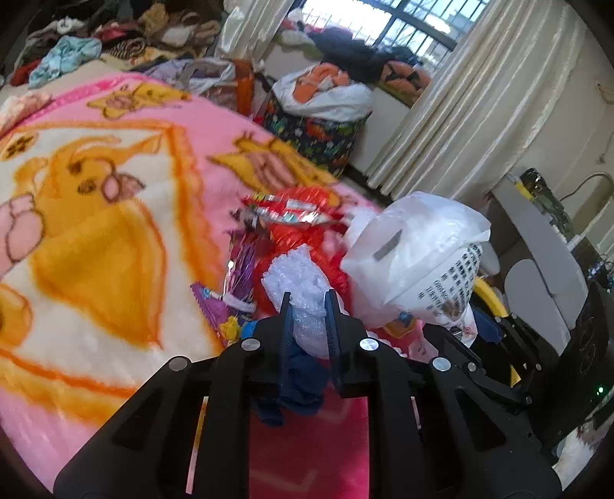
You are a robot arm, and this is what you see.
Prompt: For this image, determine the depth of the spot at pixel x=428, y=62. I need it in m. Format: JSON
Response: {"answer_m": 1.266}

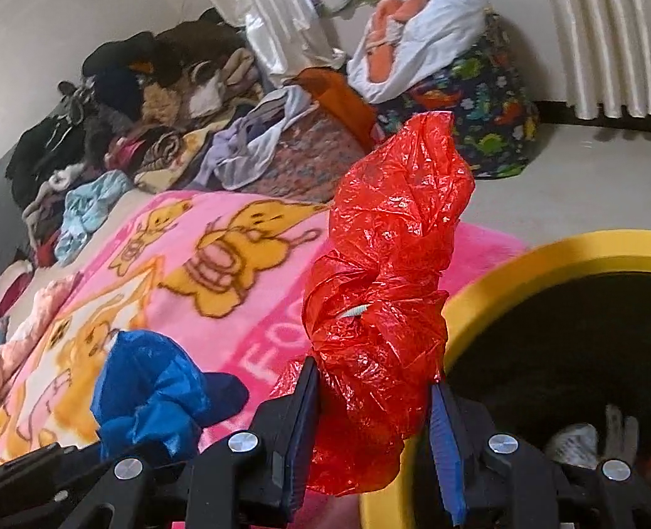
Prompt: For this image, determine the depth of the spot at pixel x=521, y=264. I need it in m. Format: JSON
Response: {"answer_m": 0.219}

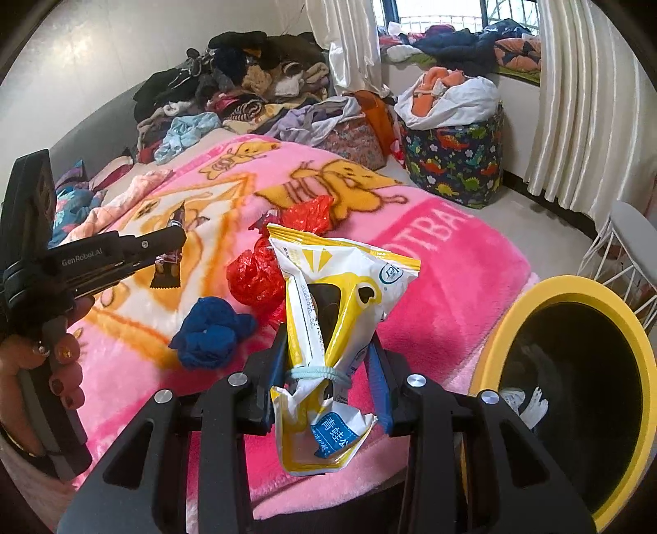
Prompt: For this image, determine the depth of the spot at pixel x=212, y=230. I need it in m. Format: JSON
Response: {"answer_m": 0.331}

